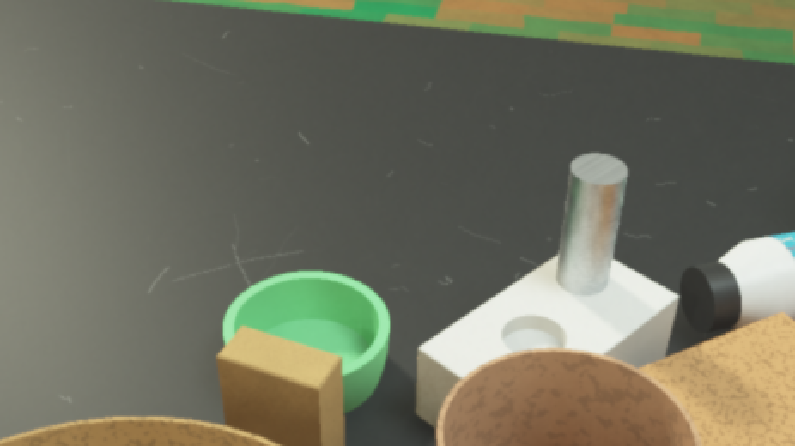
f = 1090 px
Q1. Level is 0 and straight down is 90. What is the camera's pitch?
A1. 36 degrees

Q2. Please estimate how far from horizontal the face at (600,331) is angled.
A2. 0 degrees

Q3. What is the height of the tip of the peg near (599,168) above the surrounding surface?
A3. 56 millimeters

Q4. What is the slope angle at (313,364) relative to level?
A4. 0 degrees

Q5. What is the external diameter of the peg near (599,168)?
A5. 22 millimeters

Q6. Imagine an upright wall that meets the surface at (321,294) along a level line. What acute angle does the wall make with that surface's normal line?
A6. 85 degrees

